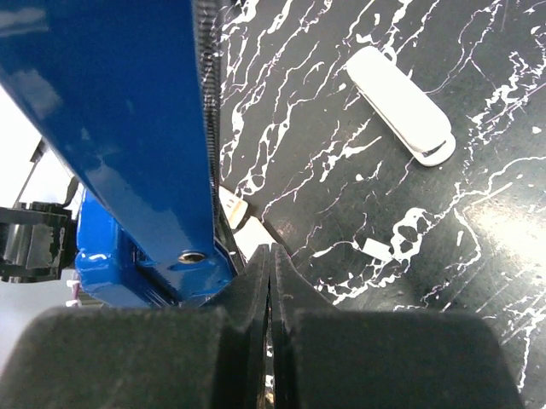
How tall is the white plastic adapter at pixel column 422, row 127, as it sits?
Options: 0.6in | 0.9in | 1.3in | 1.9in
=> 1.9in
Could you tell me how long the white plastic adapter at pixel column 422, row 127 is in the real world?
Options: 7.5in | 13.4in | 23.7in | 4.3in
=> 4.3in
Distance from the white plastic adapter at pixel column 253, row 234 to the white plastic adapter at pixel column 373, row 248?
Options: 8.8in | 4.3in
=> 4.3in
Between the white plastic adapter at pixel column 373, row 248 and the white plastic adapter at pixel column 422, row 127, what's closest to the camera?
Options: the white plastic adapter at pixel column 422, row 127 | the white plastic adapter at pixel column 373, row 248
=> the white plastic adapter at pixel column 422, row 127
